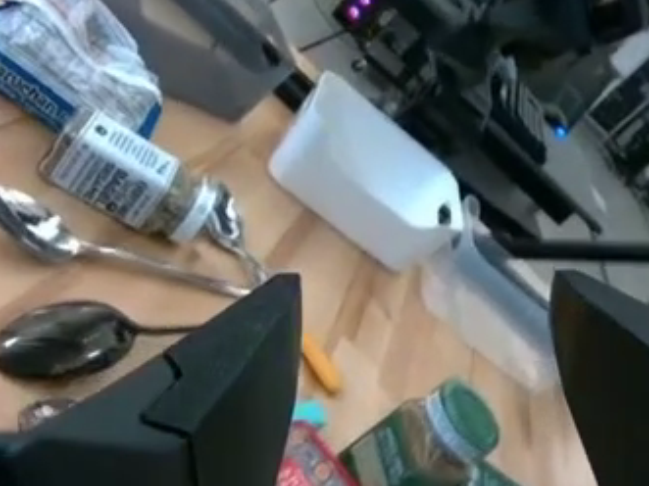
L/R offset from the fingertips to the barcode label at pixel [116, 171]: left 17.4 cm
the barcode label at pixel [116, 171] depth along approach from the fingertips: 28.5 cm
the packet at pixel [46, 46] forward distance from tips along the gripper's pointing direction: 33.0 cm
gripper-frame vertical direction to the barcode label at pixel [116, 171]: down
